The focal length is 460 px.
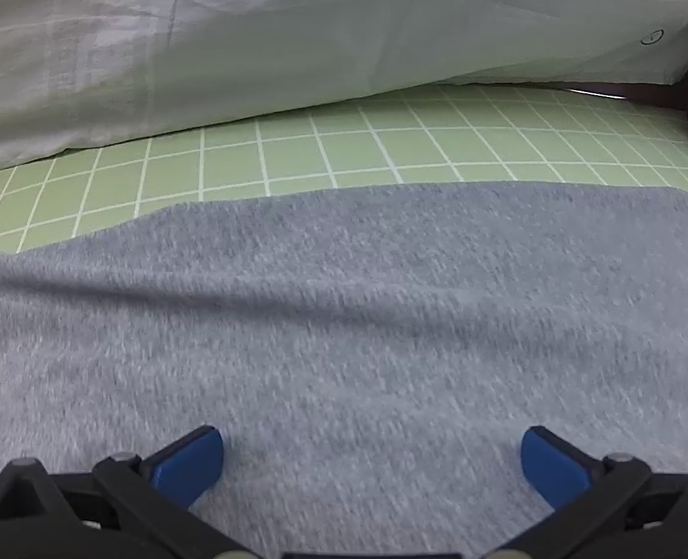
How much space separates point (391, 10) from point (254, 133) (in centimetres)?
12.1

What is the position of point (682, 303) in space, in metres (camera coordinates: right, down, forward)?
(0.189, 0.009, 0.209)

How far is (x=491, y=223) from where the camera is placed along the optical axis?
24.1 cm

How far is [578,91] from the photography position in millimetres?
394

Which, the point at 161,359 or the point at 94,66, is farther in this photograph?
the point at 94,66

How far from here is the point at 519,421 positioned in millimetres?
155

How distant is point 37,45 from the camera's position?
0.743 ft

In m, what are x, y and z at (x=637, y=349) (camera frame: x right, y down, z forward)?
(0.128, 0.029, 0.172)

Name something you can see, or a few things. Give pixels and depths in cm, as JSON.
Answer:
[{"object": "green grid sheet", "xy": [304, 152], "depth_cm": 28.5}, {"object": "grey knit garment", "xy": [366, 308], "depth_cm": 18.6}]

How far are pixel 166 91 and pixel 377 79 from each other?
144mm

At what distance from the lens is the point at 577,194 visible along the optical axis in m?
0.261

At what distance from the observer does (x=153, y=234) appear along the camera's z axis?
0.214 meters

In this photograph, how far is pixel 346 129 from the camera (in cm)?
30.7

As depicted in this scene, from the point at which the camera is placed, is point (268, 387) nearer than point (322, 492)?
No

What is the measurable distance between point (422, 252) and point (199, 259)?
10.5 centimetres

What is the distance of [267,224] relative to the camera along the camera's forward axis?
225 mm

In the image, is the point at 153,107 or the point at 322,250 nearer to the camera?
the point at 322,250

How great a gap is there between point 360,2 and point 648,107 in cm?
36.3
